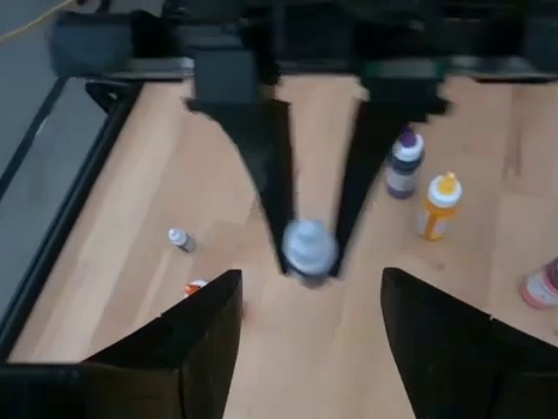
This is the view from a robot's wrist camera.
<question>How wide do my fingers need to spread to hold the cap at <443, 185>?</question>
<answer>27 mm.</answer>
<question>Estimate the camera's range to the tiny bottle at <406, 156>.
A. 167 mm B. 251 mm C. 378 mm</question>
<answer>C. 378 mm</answer>
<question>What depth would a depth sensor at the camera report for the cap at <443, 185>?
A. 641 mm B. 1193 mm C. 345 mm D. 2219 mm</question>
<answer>C. 345 mm</answer>
